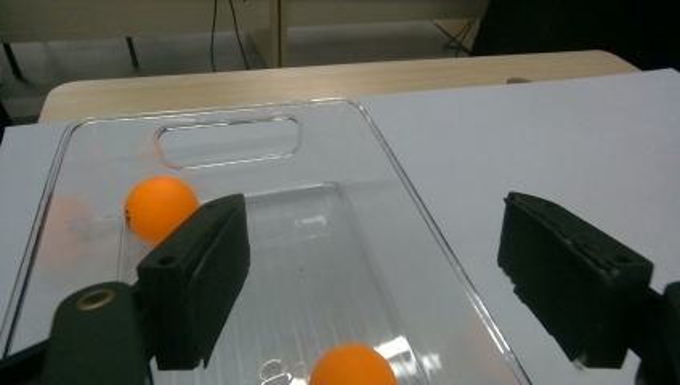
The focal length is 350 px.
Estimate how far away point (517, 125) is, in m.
0.362
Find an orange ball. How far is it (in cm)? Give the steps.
Location: (161, 202)
Edges: (132, 230), (181, 181)
Size in pixels = sqrt((181 - 132)^2 + (230 - 181)^2) = 69 px
Real size: about 3.8 cm
Distance = focal length * real size / size in pixels = 350 * 3.8 / 69 = 19.3 cm
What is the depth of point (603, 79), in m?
0.459
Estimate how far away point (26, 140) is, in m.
0.272
